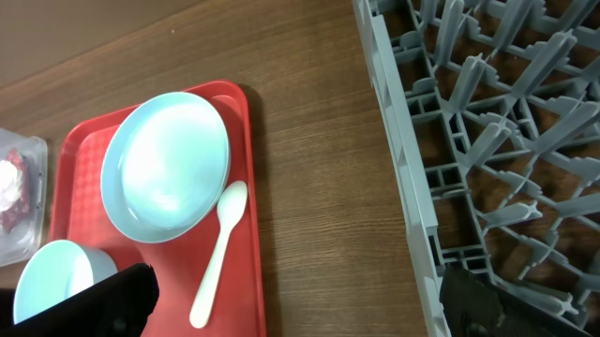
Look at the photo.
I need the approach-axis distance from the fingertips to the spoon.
around 215 millimeters
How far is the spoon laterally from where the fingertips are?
68 millimeters to the left
